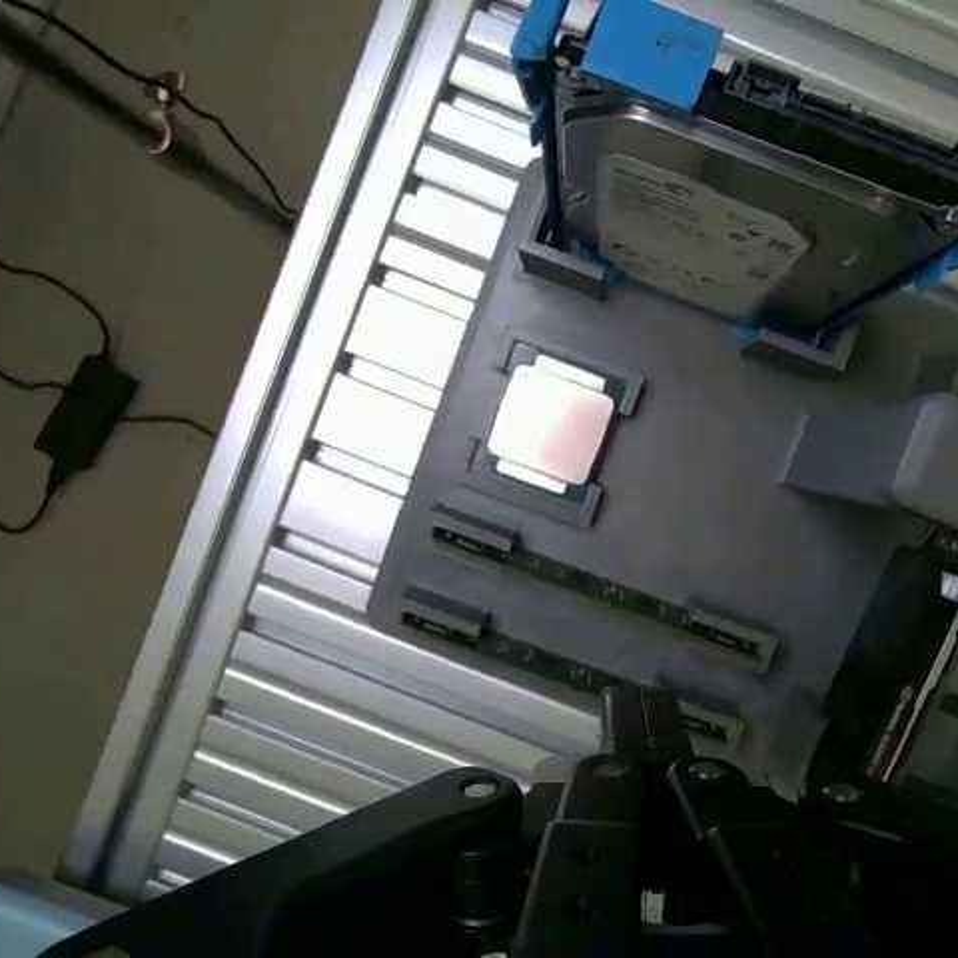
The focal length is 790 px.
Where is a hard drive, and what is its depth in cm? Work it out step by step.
Location: (779, 208)
Edge pixels: (556, 119), (927, 261)
Size in pixels = √((927 - 556)² + (261 - 119)²) = 397 px
True size ≈ 9.8 cm
Depth = focal length × true size / size in pixels = 790 × 9.8 / 397 = 19.5 cm
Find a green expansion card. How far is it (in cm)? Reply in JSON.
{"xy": [517, 653], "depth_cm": 32.1}
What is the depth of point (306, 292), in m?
0.328
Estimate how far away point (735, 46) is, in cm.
32.1
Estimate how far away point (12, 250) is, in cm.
116.3
